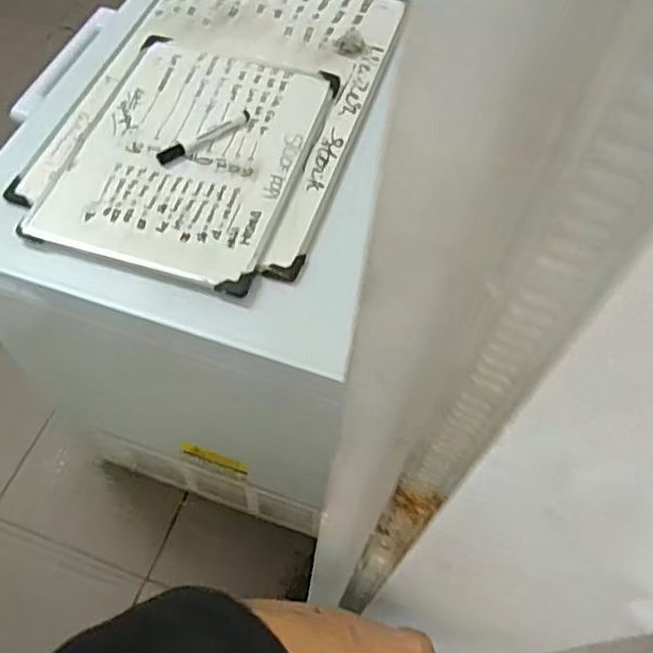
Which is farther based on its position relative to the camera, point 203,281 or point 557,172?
point 203,281

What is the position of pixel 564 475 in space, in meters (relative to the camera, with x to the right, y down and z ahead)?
(0.111, 0.070, 0.301)

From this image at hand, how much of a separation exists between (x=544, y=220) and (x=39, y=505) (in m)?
1.535

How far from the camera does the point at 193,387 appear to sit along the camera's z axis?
1428 millimetres

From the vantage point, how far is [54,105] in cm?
93.3

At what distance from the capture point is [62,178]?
846 millimetres

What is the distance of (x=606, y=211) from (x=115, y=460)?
146.1cm

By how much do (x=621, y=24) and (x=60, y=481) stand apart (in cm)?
156.6

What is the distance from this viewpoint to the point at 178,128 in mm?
897

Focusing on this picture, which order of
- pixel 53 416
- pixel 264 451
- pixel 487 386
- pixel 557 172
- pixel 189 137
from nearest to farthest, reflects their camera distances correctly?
pixel 557 172 → pixel 487 386 → pixel 189 137 → pixel 264 451 → pixel 53 416

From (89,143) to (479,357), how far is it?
2.638 ft

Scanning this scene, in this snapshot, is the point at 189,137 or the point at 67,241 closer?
the point at 67,241

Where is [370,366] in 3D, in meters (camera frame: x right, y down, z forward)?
(0.020, 0.018, 0.294)

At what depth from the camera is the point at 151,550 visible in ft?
4.633

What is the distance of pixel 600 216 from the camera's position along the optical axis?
6.06 inches

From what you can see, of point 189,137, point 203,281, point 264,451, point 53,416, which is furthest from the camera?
point 53,416

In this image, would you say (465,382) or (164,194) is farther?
(164,194)

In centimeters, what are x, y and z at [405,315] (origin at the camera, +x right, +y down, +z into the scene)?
(3.1, -0.4, 25.1)

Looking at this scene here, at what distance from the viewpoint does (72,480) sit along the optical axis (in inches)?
57.86

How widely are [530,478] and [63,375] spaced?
1.445 meters

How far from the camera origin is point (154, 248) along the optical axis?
2.618 feet

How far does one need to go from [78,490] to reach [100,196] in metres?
0.866

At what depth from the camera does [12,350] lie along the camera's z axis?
1.585 m
